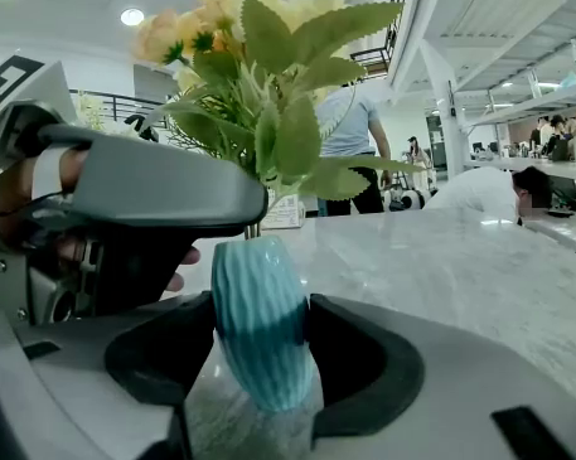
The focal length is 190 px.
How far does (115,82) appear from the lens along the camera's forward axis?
94.61 inches

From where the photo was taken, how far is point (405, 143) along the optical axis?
12.942 ft

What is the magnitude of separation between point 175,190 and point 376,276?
0.259 meters

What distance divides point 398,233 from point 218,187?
15.37 inches

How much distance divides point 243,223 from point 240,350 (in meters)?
0.060

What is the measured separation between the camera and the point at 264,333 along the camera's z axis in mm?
80

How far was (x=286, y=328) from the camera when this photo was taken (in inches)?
3.27

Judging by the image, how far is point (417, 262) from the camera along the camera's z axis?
0.842 ft

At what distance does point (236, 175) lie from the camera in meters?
0.076

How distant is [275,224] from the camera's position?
0.533 meters

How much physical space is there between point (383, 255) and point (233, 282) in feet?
0.934

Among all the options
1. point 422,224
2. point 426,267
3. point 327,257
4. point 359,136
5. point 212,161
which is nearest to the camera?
point 212,161

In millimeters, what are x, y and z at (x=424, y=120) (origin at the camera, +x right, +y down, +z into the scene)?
(3322, -2450, 3634)

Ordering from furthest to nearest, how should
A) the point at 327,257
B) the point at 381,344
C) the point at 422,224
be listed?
the point at 422,224
the point at 327,257
the point at 381,344

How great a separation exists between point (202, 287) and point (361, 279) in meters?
0.232

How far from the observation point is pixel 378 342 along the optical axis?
0.171ft

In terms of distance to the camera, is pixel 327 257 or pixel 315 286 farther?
pixel 327 257

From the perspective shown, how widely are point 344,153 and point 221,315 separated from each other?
1136 mm

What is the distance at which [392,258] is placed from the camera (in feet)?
0.931

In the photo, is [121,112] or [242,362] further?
[121,112]

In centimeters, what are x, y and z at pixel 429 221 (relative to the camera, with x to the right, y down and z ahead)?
(32.5, -1.2, 39.5)

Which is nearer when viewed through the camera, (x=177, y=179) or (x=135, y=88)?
(x=177, y=179)

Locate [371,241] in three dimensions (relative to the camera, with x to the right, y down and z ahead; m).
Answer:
(0.160, 0.024, 0.362)
